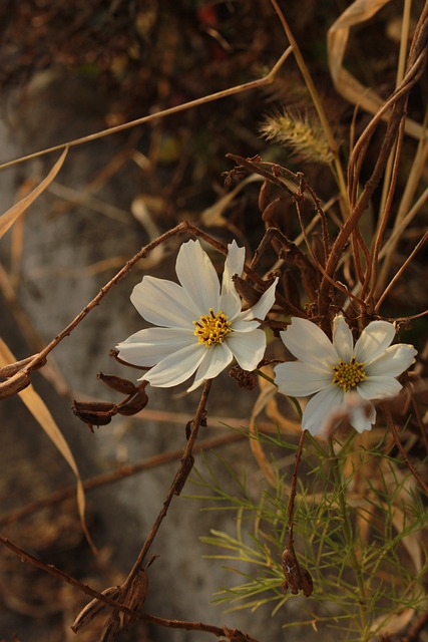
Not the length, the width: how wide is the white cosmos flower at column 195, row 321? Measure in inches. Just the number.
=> 2.7
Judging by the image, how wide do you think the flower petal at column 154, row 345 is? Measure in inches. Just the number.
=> 0.5
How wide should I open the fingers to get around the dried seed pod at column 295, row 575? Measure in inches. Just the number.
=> 0.4
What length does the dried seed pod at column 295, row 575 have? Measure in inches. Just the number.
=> 0.8
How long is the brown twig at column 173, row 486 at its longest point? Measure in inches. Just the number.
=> 3.5
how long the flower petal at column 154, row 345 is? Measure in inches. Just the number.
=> 1.2
